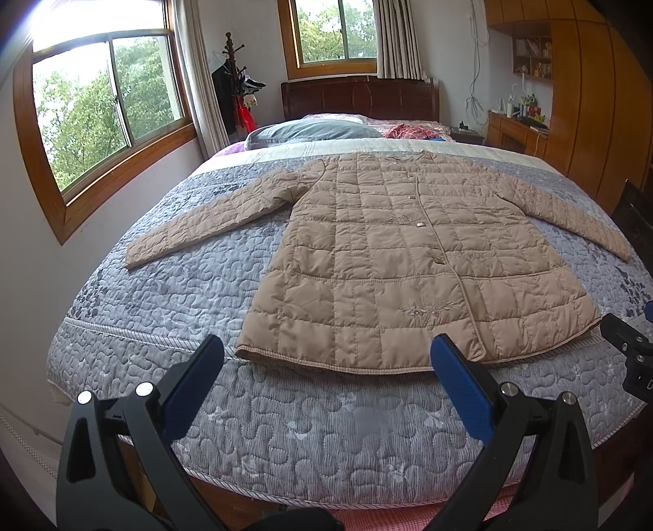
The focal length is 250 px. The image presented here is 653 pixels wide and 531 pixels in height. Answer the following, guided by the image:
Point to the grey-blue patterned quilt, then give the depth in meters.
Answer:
(171, 294), 0.329 meters

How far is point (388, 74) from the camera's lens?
2.063m

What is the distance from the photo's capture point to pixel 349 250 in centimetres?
28.7

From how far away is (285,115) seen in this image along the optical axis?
2.527 metres

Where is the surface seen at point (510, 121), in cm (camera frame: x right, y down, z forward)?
(193.5, -155.5, 177.8)

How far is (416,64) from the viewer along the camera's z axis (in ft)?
6.346

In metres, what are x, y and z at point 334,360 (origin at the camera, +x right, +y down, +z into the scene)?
(0.006, 0.074, 0.195)

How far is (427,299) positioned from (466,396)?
149 millimetres

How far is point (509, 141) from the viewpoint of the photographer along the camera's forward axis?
6.295 feet

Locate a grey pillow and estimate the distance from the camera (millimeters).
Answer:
[310, 132], 1110 millimeters

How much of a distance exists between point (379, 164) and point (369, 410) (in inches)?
16.99

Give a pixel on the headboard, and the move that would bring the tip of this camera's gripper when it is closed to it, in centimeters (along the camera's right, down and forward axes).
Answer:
[359,95], offset (35.5, -195.7, 216.6)

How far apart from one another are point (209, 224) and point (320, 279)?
0.300 m

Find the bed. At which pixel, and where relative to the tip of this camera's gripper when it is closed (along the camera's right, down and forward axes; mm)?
[285, 441], offset (-35, 111, 45)

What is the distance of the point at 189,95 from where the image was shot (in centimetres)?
146.3

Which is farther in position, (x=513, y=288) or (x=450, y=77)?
(x=450, y=77)

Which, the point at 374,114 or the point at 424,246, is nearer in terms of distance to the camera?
the point at 424,246

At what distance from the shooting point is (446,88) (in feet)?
6.946

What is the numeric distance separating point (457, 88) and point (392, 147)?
2.540 metres

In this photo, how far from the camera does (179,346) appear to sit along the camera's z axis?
0.259 m

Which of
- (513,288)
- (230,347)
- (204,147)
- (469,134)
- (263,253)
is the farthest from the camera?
(469,134)

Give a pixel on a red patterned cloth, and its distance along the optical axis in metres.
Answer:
(412,132), 1.557 metres
